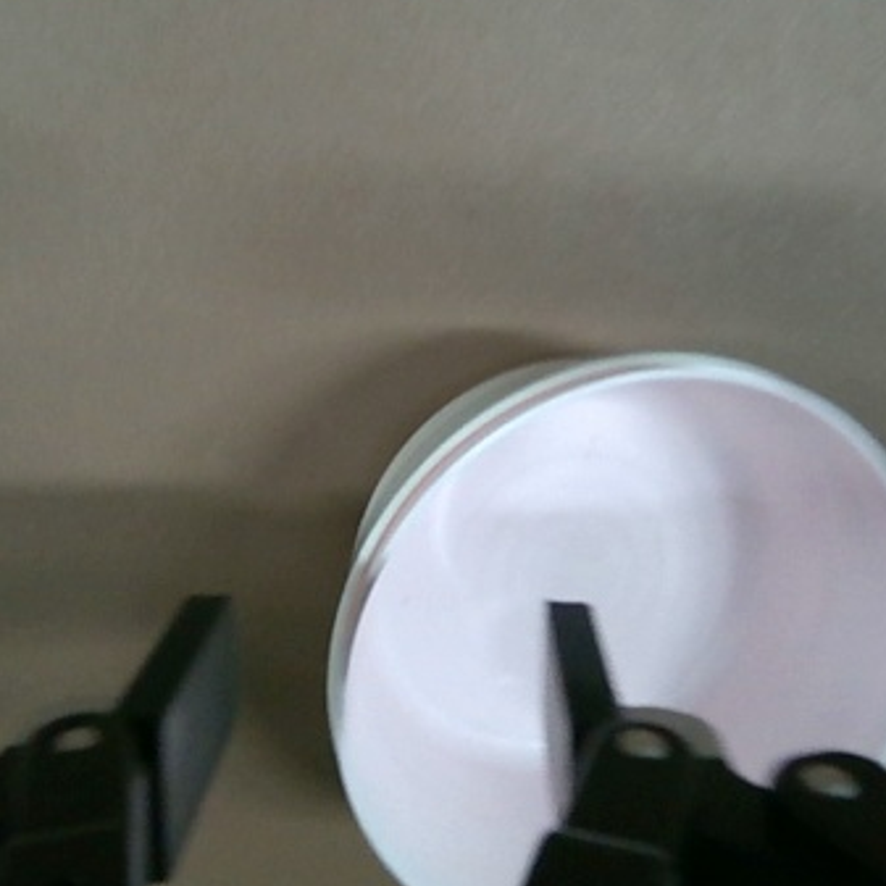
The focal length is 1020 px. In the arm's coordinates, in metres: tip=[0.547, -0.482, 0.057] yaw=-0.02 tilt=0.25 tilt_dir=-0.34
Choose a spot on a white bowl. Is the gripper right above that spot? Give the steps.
White bowl: pixel (737, 532)
Spot straight below the gripper: (364, 628)
Gap right in the picture: about 0.086 m
Gap up in the picture: about 0.002 m
Picture right, in the arm's axes = (cos(yaw), sin(yaw)) = (cos(-0.02), sin(-0.02)) = (1.000, -0.020)
Picture up, in the arm's axes = (-sin(yaw), cos(yaw)) = (0.020, 1.000)
Move = gap right * picture right + gap up * picture up = 0.086 * (1.000, -0.020) + 0.002 * (0.020, 1.000) = (0.086, 0.000) m
Target = tip + move = (0.547, -0.482) + (0.086, 0.000) = (0.633, -0.482) m
Distance to move = sqrt(0.086^2 + 0.000^2) = 0.086 m
Lined up (within 0.02 m)? 0.086 >= 0.02, so no
